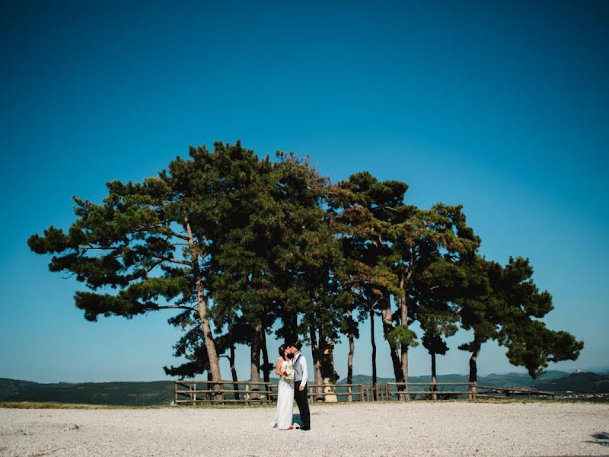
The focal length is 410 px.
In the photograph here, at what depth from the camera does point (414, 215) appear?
89.1 ft

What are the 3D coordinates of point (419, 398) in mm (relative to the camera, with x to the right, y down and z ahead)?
(7147, 10562, 25756)

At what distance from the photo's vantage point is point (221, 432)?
30.7 feet

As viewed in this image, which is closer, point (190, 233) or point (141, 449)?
point (141, 449)

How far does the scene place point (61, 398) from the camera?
5724cm

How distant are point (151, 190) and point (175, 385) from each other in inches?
431

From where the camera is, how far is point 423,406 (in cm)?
1786

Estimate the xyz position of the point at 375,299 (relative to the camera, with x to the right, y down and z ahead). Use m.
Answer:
(4.75, 4.76, 27.72)

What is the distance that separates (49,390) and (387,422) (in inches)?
3094

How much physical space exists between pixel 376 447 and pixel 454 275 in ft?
67.4

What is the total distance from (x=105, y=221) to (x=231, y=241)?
643 cm

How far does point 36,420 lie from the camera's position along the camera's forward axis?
1061 centimetres

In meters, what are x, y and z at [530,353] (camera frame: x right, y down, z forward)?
(14.21, 7.84, 26.22)

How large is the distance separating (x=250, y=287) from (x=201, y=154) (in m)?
9.35

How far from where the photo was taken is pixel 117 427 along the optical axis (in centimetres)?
978

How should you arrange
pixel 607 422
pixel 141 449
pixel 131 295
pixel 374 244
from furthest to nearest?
pixel 374 244 → pixel 131 295 → pixel 607 422 → pixel 141 449

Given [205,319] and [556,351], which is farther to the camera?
[556,351]

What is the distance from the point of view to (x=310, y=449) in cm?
684

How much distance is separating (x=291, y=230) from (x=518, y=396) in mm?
20952

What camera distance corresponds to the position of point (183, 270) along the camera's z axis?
77.8 ft

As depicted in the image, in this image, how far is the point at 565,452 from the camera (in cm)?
645

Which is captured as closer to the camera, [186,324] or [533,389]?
[186,324]

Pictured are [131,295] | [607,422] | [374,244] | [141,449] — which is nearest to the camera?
[141,449]
